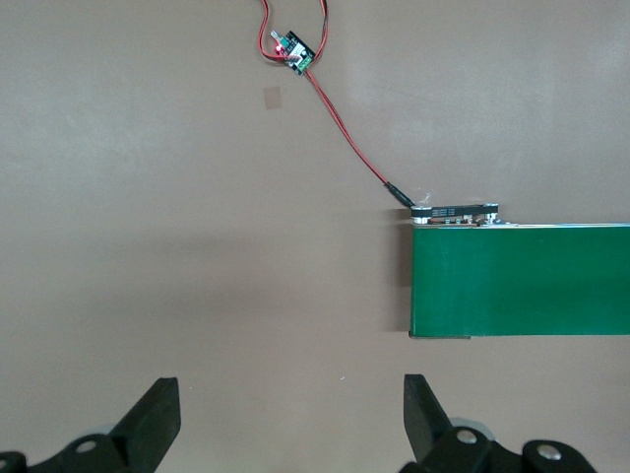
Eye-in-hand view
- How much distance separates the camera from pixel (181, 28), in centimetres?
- It's roughly 51.9 cm from the lens.
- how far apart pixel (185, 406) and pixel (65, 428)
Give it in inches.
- I'd say 8.5 in.
